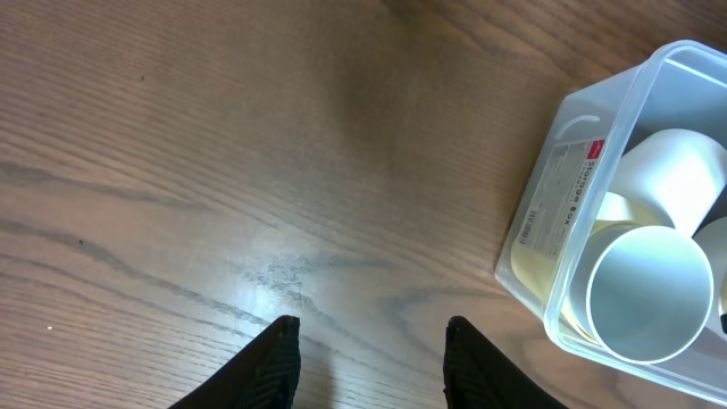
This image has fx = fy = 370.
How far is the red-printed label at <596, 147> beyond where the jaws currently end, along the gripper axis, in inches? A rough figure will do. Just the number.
5
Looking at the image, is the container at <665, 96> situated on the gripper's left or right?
right
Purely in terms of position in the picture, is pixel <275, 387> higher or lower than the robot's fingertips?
lower
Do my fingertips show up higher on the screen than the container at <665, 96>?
no
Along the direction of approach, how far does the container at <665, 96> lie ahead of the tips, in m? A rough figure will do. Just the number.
0.17
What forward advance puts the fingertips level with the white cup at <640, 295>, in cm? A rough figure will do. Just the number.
10
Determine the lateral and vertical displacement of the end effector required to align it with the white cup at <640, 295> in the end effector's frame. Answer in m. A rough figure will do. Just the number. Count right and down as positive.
[0.16, 0.07]
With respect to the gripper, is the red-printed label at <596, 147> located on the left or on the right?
right
